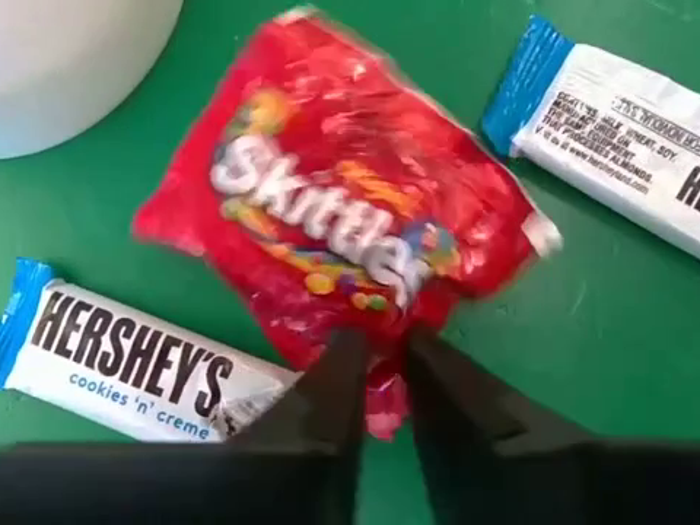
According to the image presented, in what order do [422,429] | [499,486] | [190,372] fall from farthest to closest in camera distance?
[190,372]
[422,429]
[499,486]

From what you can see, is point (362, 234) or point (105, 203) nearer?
point (362, 234)

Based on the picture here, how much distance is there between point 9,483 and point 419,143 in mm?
94

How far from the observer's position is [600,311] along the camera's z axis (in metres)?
0.109

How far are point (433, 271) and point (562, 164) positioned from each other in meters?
0.038

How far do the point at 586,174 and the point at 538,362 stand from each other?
4.4cm

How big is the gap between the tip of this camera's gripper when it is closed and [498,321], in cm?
2.7

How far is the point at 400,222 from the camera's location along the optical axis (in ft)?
0.340

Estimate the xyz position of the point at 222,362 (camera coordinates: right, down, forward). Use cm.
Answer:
(-3.0, 2.3, 11.0)

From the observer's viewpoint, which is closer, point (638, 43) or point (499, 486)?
point (499, 486)

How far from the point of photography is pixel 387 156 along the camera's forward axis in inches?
4.18

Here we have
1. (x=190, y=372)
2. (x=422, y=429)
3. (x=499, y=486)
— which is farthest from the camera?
(x=190, y=372)

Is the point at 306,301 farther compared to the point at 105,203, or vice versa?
the point at 105,203

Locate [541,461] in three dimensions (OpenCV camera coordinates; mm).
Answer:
(19, 20, 47)

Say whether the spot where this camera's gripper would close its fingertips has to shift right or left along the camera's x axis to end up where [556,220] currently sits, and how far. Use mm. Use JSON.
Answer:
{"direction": "right", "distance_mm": 40}

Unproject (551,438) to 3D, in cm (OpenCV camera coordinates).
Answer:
(2.5, 2.2, 5.8)

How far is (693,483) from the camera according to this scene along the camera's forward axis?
0.036m

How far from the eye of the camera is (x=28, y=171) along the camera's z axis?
0.427ft

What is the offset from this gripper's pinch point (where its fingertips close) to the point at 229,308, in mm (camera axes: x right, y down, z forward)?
(-40, -8, 10)

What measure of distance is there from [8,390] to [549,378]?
13.8 centimetres

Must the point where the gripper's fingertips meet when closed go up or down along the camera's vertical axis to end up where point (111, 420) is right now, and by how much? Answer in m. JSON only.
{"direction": "down", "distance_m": 0.018}

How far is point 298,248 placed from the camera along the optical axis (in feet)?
0.348

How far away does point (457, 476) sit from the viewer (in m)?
0.070

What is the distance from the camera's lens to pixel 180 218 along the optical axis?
0.362 ft

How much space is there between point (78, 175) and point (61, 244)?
0.063ft

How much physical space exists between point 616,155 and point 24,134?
14.3 cm

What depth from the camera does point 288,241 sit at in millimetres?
106
